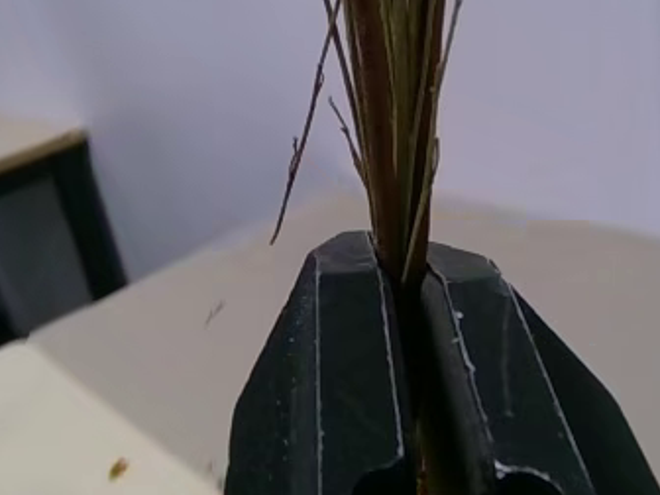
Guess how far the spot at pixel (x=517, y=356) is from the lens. 6.9 cm
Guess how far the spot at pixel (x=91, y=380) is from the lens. 60.0 cm
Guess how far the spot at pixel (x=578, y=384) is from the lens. 6.8 cm
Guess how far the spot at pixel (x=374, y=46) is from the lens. 7.7 cm
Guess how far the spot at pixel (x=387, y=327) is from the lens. 7.3 cm
